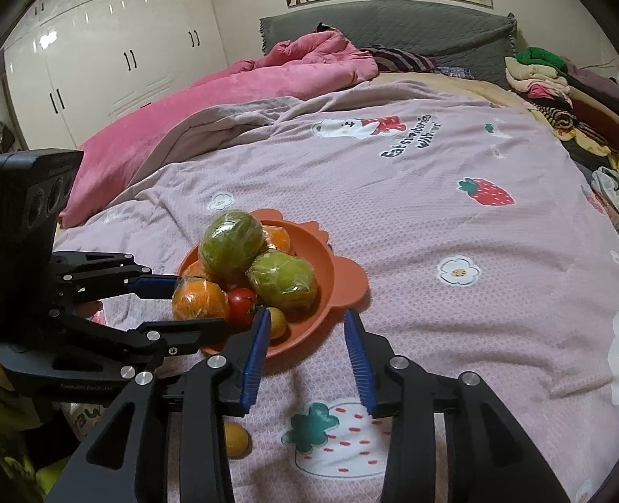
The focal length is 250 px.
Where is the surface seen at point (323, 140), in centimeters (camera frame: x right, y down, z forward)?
(2.3, -18.1, 37.6)

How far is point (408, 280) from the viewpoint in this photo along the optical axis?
17.4 centimetres

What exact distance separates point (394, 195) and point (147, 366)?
0.846 ft

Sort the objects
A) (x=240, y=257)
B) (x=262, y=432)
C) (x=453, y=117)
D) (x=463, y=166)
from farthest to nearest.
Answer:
(x=453, y=117)
(x=463, y=166)
(x=240, y=257)
(x=262, y=432)

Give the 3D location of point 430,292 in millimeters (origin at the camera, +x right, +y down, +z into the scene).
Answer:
(87, 29, 162)

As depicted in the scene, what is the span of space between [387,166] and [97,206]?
53.9 centimetres

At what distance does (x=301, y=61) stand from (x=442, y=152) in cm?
115.9

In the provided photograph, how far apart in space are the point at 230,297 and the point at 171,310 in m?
0.078

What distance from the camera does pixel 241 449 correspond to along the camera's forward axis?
110 mm

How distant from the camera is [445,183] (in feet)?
0.832

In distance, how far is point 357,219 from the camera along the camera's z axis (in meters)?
0.234

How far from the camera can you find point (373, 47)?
1280 mm

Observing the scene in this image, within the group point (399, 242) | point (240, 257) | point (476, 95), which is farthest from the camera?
point (476, 95)

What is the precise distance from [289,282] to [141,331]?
10.1cm

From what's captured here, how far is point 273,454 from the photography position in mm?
111

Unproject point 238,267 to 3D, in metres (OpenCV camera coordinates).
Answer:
(-0.052, 0.012, 0.174)

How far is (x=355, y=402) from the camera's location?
0.124 meters

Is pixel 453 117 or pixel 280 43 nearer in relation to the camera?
pixel 453 117

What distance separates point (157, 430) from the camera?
4.9 cm

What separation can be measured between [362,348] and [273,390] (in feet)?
0.281

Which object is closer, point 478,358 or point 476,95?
point 478,358

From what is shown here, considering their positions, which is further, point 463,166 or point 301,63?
point 301,63

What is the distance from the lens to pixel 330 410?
12.4 cm
